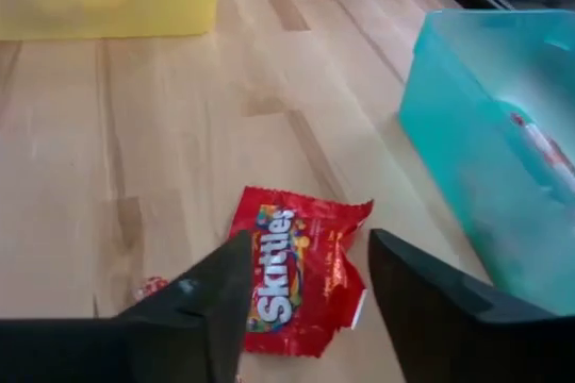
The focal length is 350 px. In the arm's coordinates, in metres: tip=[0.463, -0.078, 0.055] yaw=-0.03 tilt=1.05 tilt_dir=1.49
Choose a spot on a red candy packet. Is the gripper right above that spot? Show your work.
Red candy packet: pixel (308, 285)
Where the gripper would land: (301, 307)
Error right in the image ≈ 0.003 m
Error up in the image ≈ 0.009 m
Image right, in the arm's axes = (cos(yaw), sin(yaw)) = (cos(-0.03), sin(-0.03)) = (1.000, -0.030)
Image up, in the arm's axes = (-sin(yaw), cos(yaw)) = (0.030, 1.000)
Move = error right × image right + error up × image up = 0.003 × (1.000, -0.030) + 0.009 × (0.030, 1.000) = (0.003, 0.009) m
New position = tip + move = (0.463, -0.078) + (0.003, 0.009) = (0.466, -0.069) m
Length of the move = √(0.003² + 0.009²) = 0.009 m
Lined up (within 0.02 m)? 0.009 < 0.02, so yes
